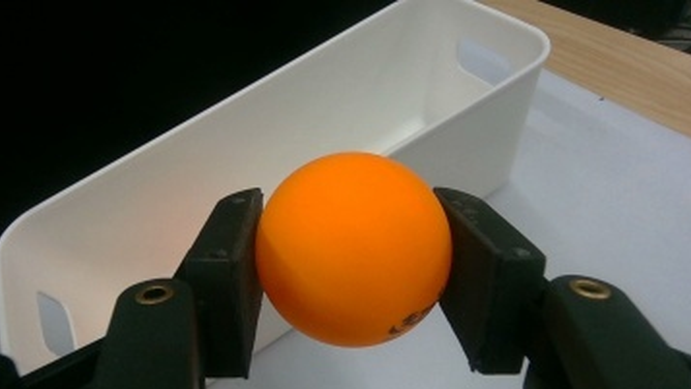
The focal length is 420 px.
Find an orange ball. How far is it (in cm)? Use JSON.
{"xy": [353, 242], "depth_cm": 8.2}
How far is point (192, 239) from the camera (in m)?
0.276
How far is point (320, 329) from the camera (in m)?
0.087
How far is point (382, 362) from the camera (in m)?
0.227
